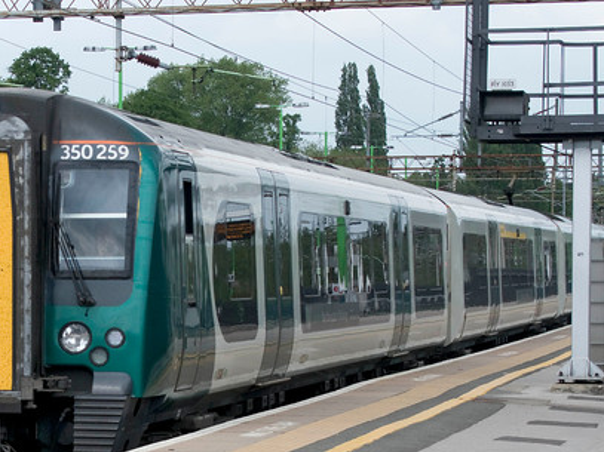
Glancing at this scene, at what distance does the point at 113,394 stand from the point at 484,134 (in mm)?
8194

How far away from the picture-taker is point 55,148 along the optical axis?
1151cm

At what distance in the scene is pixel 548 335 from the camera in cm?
3283

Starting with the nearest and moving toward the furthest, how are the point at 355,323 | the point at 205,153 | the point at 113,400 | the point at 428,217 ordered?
1. the point at 113,400
2. the point at 205,153
3. the point at 355,323
4. the point at 428,217

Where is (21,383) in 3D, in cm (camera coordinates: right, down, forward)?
(-210, 118, 1087)

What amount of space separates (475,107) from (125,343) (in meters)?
7.95

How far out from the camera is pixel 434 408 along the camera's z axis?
15.0 m

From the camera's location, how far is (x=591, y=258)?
57.1 feet

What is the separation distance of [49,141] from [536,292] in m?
24.1

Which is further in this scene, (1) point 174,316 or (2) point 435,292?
(2) point 435,292

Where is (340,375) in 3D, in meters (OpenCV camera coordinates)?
(0.48, 1.86, 18.30)

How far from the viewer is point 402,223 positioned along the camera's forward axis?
21.3 meters

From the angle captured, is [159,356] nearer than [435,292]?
Yes

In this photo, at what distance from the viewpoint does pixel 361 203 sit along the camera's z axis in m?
18.8

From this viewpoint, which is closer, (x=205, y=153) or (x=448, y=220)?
(x=205, y=153)

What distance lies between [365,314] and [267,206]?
4141mm

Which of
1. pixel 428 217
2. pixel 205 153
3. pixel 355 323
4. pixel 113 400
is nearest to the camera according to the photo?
pixel 113 400

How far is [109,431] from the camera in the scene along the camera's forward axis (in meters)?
11.0

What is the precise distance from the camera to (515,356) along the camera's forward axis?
24.3m

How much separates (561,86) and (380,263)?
3.34 meters

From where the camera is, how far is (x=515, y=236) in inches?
1252

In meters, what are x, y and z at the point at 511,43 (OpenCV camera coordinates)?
(2.55, -2.23, 18.35)

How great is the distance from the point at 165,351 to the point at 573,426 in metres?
4.39
